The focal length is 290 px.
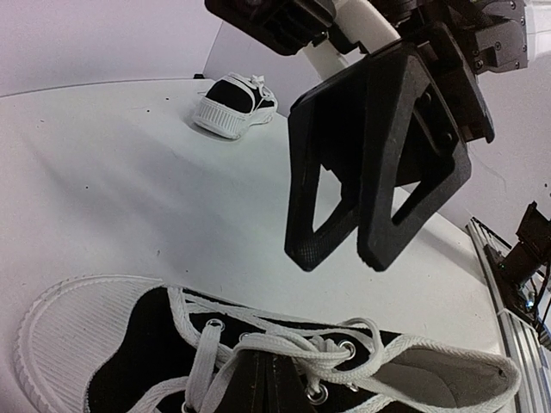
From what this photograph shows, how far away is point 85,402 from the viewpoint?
0.073 metres

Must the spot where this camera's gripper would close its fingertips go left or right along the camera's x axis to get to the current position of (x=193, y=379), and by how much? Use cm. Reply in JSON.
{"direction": "left", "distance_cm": 2.7}

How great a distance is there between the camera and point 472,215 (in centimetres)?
55.0

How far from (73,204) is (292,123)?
0.174 m

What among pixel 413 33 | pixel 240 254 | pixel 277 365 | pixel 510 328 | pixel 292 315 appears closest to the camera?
pixel 277 365

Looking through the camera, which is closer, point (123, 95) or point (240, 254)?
point (240, 254)

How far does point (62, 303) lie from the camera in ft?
0.321

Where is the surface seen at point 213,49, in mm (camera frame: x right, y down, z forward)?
(-140, -391, 680)

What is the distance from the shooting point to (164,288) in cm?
13.0

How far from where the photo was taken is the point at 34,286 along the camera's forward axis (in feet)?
0.421

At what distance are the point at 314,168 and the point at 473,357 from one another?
0.139 metres

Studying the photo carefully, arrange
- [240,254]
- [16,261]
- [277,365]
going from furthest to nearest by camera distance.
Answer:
1. [240,254]
2. [16,261]
3. [277,365]

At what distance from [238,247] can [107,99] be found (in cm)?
30.6

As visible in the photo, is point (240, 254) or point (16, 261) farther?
point (240, 254)

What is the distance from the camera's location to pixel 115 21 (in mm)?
397

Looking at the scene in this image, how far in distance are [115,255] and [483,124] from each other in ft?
0.751

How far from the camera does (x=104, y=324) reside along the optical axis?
100mm

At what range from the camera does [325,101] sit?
13.8 cm

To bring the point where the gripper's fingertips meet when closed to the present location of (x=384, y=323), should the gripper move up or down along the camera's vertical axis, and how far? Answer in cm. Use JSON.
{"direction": "down", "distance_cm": 5.4}

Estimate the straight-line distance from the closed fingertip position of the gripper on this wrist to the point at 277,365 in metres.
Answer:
0.021

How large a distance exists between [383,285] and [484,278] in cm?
27.7

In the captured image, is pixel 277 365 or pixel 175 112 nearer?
pixel 277 365

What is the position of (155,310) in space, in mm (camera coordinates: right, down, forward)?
(-50, 48, 117)

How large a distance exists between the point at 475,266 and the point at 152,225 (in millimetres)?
496

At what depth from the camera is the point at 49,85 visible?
355mm

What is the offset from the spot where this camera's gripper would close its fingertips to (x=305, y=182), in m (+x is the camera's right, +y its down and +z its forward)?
(0.015, -0.059, 0.029)

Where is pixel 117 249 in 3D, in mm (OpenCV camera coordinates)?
(-103, 33, 180)
